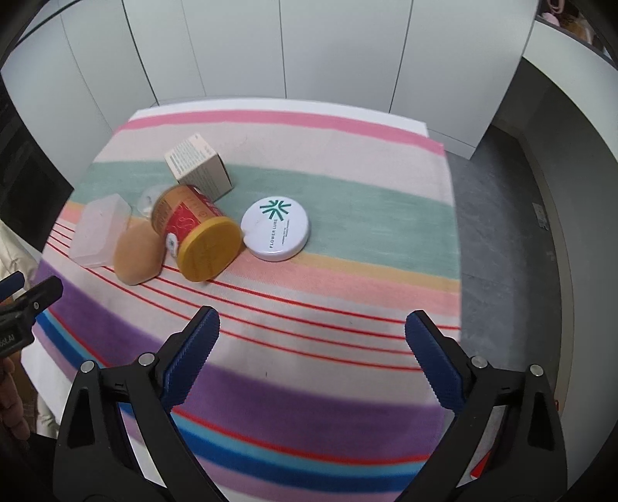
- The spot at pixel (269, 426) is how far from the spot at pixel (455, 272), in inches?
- Approx. 7.9 inches.
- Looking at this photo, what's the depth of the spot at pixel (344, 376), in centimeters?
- Approx. 15.1 centimeters.
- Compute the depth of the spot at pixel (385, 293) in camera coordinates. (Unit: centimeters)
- Approx. 17.9 centimeters.
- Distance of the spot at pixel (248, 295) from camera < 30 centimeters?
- Yes.
